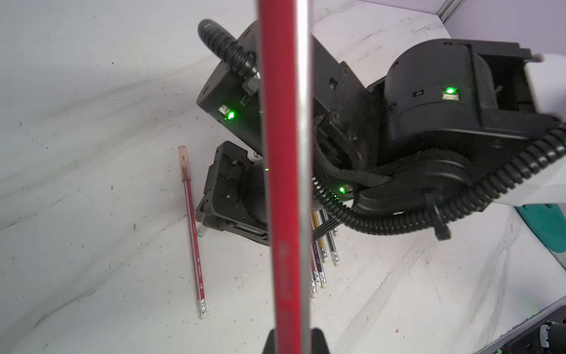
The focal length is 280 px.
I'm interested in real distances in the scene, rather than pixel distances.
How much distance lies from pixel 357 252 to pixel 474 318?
0.209m

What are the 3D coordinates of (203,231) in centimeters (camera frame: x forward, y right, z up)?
(33.9, -9.5, -6.2)

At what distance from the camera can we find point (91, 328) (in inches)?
10.73

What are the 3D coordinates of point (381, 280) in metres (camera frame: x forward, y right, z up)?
(0.382, 0.140, -0.138)

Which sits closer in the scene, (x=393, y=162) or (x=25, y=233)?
(x=393, y=162)

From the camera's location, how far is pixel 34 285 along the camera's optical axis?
276mm

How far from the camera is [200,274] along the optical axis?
12.50 inches

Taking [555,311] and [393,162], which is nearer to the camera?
[393,162]

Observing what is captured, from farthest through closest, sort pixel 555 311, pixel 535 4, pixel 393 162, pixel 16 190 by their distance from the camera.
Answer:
1. pixel 535 4
2. pixel 555 311
3. pixel 16 190
4. pixel 393 162

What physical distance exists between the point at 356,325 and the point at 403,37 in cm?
63.4

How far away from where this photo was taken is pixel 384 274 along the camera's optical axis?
0.388 meters

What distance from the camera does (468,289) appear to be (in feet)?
1.377

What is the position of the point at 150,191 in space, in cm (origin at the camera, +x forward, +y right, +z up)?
(34.4, -15.8, -1.7)

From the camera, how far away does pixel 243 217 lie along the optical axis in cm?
24.2

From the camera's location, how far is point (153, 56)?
0.432 metres

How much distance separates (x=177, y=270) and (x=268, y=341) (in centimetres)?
25.9

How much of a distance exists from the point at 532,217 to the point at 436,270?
28.7 centimetres

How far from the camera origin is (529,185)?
0.132 m

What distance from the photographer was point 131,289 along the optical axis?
0.969 feet

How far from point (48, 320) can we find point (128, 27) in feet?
1.238

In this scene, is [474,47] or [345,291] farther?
[345,291]

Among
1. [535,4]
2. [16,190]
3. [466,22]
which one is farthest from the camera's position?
[466,22]

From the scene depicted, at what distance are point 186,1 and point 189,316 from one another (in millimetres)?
473
